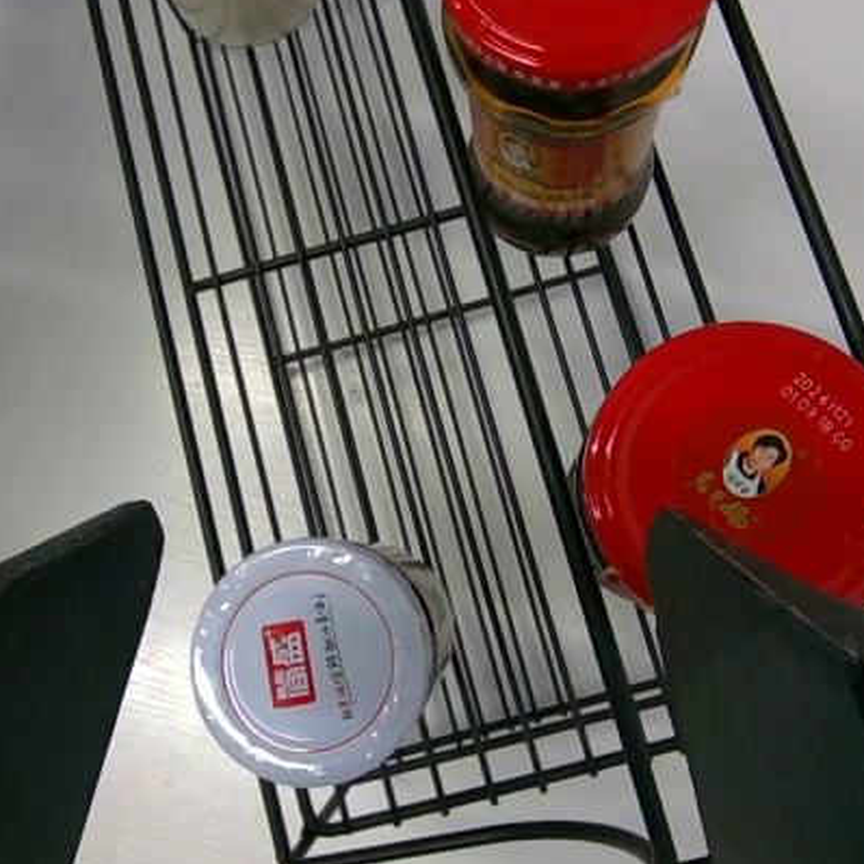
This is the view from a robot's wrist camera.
Question: what's the side-to-side gap from the fingers to the rack @ <260, 230>
Report lengths in centimetres. Digits only. Count right as positive.
Answer: -9.3

Question: What distance along the pointing axis separates the jaws from the rack @ <260, 230>? Report lengths in centimetres. Digits only.
Answer: 31.1

